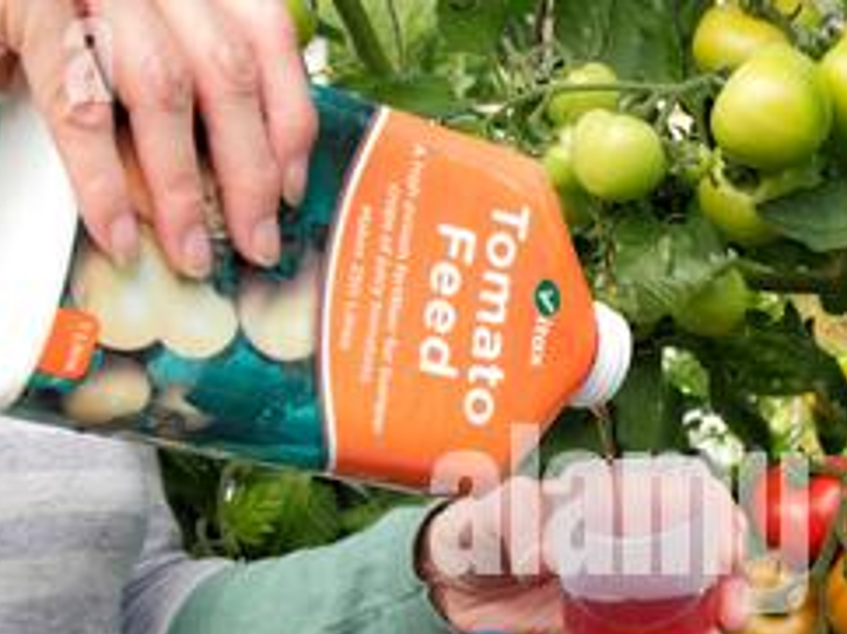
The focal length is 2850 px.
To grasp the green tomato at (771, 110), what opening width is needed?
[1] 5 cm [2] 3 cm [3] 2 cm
[1]
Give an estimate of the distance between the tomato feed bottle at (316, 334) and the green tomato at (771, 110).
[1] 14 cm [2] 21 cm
[2]
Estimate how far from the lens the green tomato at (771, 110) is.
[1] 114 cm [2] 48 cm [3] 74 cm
[1]
